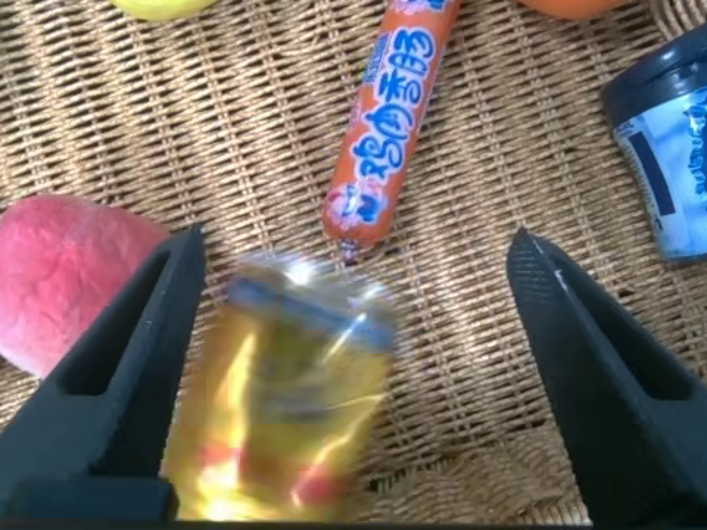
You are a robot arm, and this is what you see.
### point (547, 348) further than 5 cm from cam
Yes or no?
Yes

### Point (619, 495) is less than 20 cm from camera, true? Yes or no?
Yes

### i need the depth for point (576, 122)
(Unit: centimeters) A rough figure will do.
~23 cm

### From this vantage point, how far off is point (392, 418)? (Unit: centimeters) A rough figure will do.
~21 cm

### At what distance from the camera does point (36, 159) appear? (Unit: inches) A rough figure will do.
~8 in

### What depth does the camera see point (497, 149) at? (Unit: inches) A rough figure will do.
~9 in

